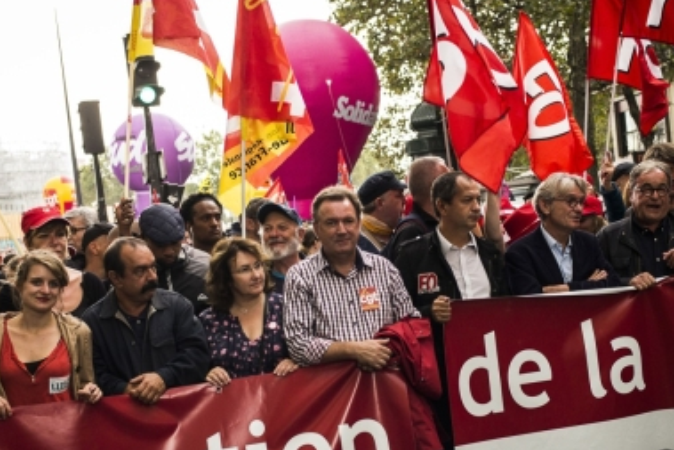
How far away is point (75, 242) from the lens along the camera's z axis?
30.9 feet

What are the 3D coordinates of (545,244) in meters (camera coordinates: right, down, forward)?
(1.09, 0.10, 5.94)

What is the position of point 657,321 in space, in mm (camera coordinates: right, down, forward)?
(1566, 471, 5539)

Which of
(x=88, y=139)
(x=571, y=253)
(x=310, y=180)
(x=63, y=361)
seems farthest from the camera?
(x=88, y=139)

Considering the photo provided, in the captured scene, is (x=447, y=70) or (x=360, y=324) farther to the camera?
(x=447, y=70)

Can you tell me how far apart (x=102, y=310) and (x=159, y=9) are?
2961mm

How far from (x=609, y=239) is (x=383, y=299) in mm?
1865

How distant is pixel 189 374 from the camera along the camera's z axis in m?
4.88

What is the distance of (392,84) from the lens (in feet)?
77.5

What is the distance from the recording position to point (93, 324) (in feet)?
16.3

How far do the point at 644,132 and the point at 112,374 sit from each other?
6509mm

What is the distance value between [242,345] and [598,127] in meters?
39.2

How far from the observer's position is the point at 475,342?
5.26 meters

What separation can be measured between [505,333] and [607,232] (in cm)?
145

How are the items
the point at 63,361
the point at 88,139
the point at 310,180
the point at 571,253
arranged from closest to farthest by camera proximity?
1. the point at 63,361
2. the point at 571,253
3. the point at 310,180
4. the point at 88,139

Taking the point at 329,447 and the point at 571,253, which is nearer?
the point at 329,447

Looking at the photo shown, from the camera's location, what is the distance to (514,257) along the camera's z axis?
19.3 ft

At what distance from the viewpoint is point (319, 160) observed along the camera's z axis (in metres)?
10.4

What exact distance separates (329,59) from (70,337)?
7.90m

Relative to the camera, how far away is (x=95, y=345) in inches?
195

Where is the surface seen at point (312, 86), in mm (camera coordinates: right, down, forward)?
(-271, -1499, 12201)

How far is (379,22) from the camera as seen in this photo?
76.5ft

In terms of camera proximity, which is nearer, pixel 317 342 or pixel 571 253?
pixel 317 342
